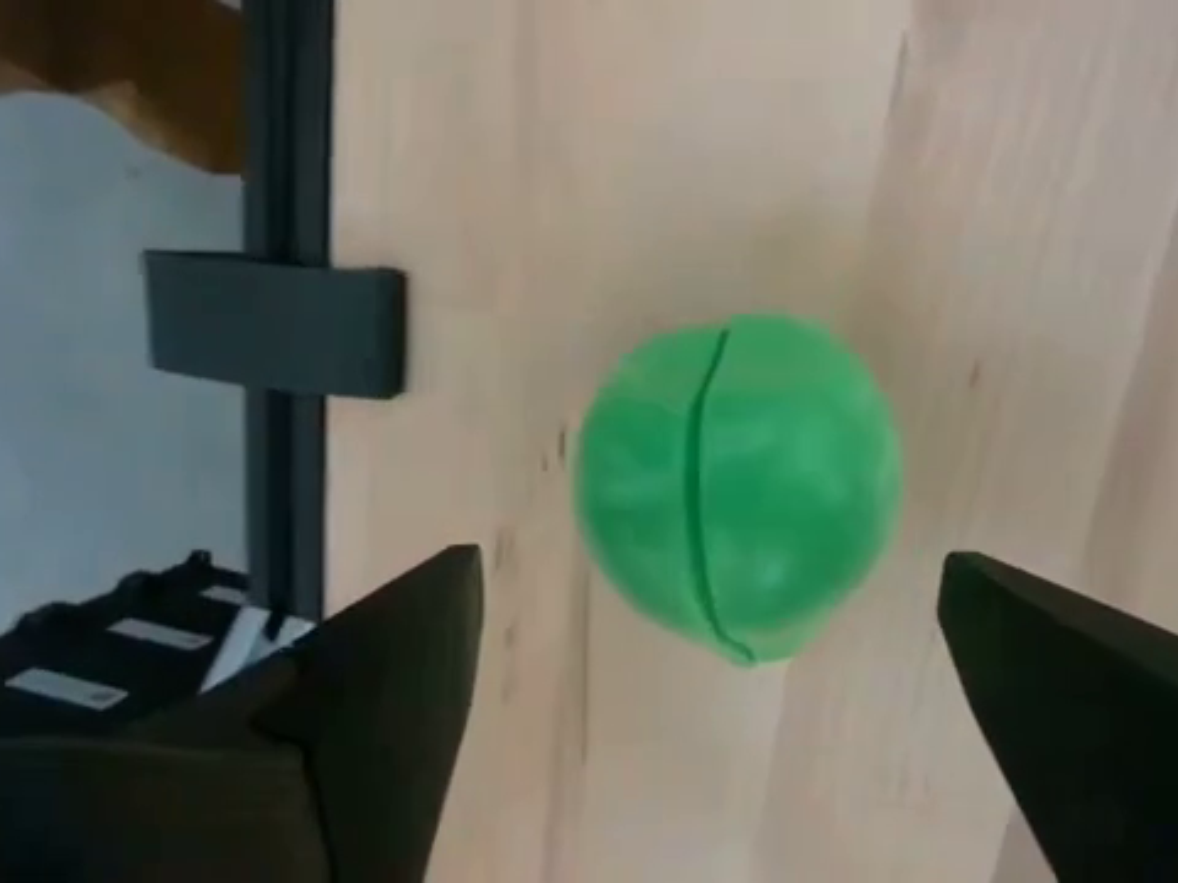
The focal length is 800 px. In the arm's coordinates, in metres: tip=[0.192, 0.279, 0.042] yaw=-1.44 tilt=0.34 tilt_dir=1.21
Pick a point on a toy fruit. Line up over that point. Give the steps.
Toy fruit: at (742, 481)
Going straight down, the gripper lands at: (704, 583)
Gap right in the image ≈ 0.006 m
Gap up in the image ≈ 0.015 m
Image right, in the arm's axes = (cos(yaw), sin(yaw)) = (cos(-1.44), sin(-1.44)) = (0.130, -0.991)
Image up, in the arm's axes = (-sin(yaw), cos(yaw)) = (0.991, 0.130)
Move = gap right * image right + gap up * image up = 0.006 * (0.130, -0.991) + 0.015 * (0.991, 0.130) = (0.016, -0.004) m
New position = tip + move = (0.192, 0.279) + (0.016, -0.004) = (0.208, 0.275) m
Length of the move = sqrt(0.016^2 + (-0.004)^2) = 0.016 m
Lined up already (within 0.02 m)? 0.016 < 0.02, so yes
